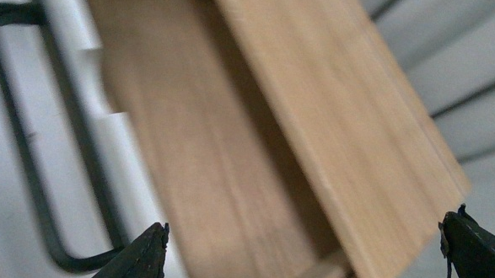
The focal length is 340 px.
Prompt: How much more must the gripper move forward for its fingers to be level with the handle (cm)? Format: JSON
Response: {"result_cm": 12.6}

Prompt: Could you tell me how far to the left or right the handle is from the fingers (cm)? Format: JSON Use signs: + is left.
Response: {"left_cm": 14.0}

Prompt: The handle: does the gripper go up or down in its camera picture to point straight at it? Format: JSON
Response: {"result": "up"}

